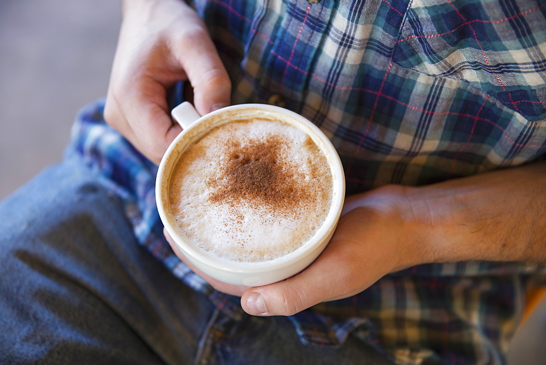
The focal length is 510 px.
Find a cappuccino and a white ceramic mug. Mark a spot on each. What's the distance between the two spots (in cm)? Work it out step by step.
Cappuccino: at (251, 189), depth ≈ 29.3 cm
White ceramic mug: at (237, 267), depth ≈ 26.6 cm
Gap across the image ≈ 4.0 cm
Depth gap = 29.3 − 26.6 = 2.7 cm
Total distance = √(gap across the image² + depth gap²) = √(4.0² + 2.7²) = 4.8 cm
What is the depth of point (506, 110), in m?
0.322
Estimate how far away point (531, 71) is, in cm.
29.8
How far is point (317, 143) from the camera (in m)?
0.310
